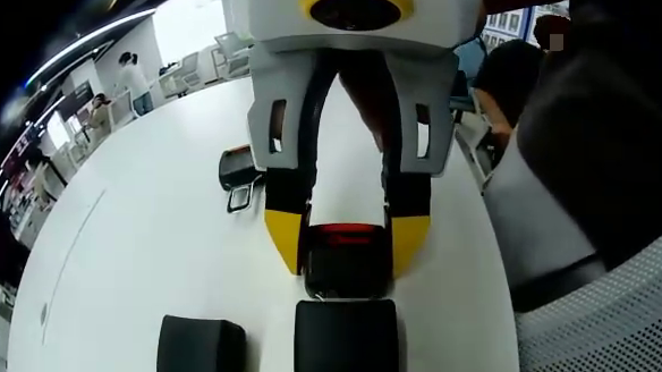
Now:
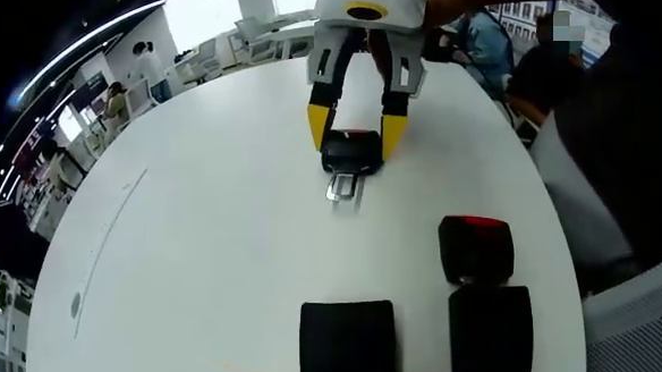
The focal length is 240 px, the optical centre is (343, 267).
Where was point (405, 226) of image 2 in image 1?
hidden
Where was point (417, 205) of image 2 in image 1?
hidden
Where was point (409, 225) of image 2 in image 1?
hidden
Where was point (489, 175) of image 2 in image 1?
hidden
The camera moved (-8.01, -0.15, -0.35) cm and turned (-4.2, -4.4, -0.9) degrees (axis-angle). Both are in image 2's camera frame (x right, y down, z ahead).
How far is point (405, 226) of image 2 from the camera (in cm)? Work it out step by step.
Match in image 1: hidden, so can't triangulate
Estimated depth ≈ 17.8 cm
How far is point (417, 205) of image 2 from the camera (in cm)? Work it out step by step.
Match in image 1: hidden, so can't triangulate
Estimated depth ≈ 18.6 cm
